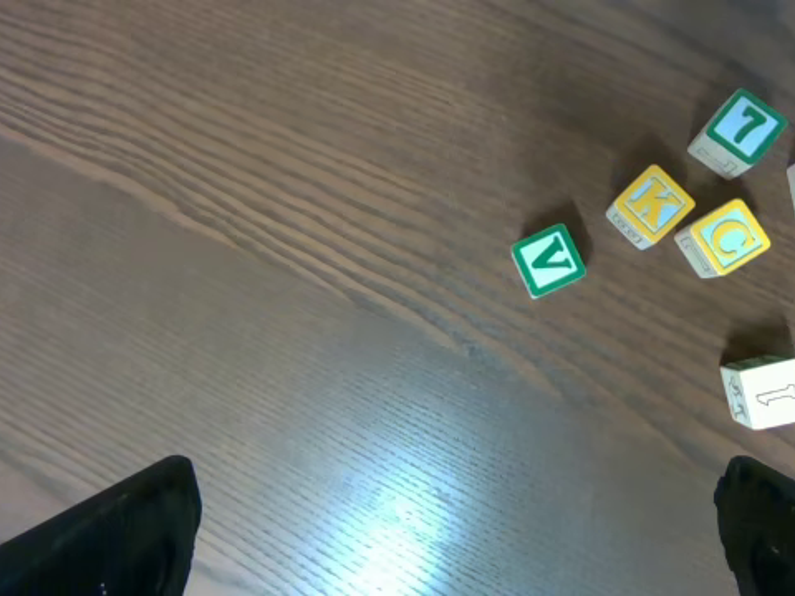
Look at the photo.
How distant is the green-lettered cube @ (x=545, y=255) from the gripper fingertips? [millimetres] Answer in JSON.
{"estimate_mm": 199}
teleop check: sideways distance from claw to the cream cube @ (x=764, y=379)? [millimetres] Answer in JSON. Use signs: + is right.
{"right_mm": 155}
What is the depth gap between the gripper fingertips and the cream cube @ (x=764, y=379), along the approach direction only? [millimetres] Answer in JSON.
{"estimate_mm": 150}
